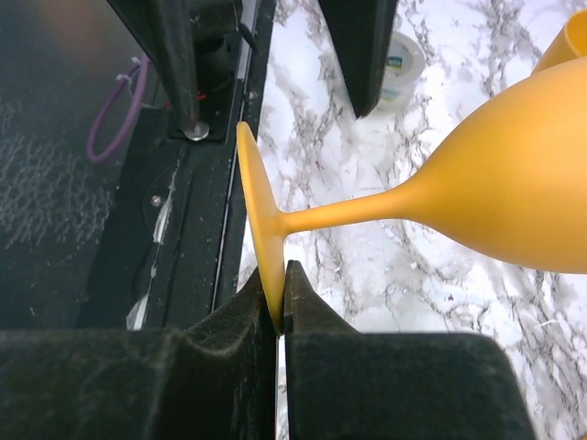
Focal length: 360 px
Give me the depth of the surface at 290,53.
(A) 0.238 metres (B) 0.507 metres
B
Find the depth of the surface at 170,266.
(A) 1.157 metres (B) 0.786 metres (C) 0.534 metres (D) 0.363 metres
D
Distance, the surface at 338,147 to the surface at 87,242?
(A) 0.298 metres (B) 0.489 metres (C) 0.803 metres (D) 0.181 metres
A
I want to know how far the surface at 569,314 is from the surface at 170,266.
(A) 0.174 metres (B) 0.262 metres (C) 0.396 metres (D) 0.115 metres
C
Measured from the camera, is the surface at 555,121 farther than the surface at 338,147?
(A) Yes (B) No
B
